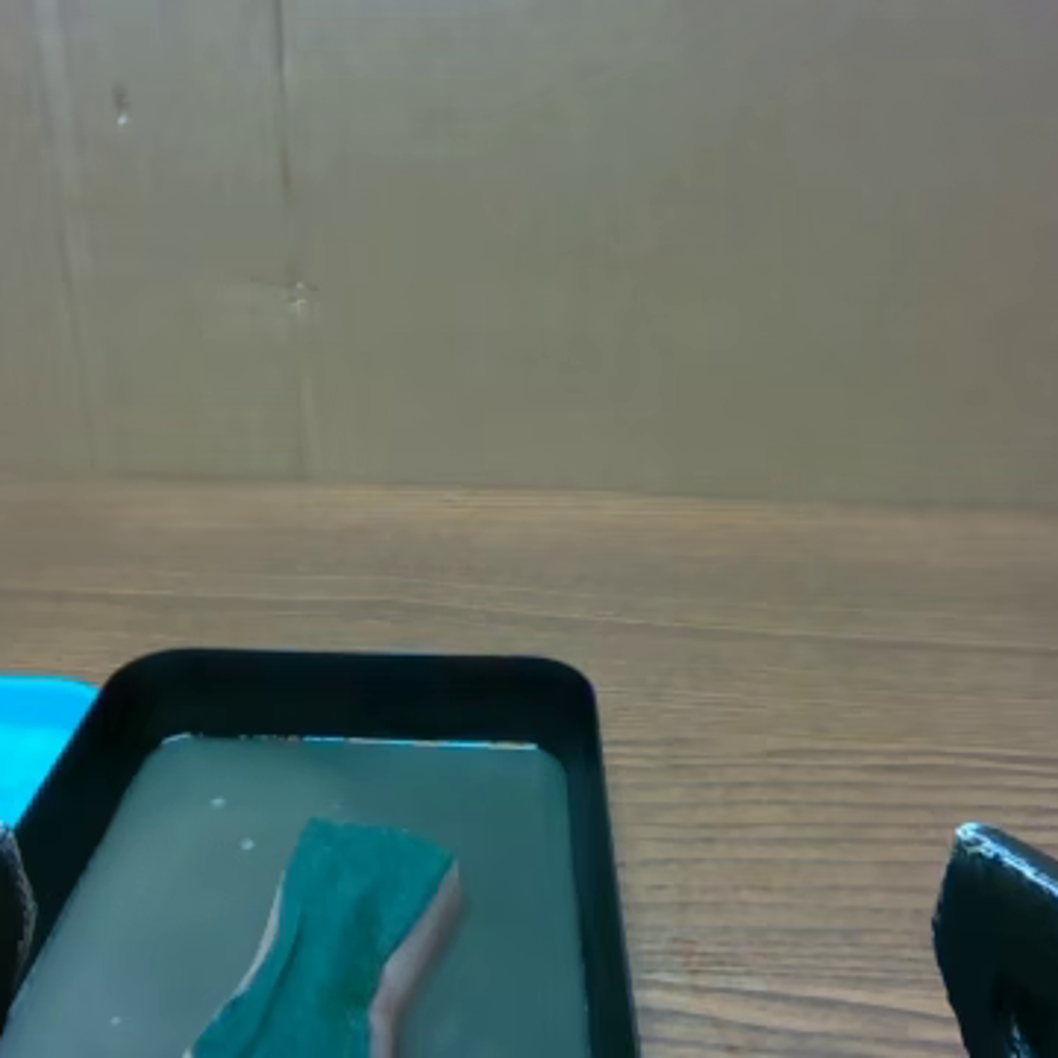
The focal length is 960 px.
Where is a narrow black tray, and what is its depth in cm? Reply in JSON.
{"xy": [186, 692], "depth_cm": 38.9}
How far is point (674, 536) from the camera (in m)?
0.572
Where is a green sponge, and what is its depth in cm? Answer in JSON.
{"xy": [362, 909], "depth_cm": 28.5}
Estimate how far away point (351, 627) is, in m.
0.480
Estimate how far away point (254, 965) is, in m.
0.276
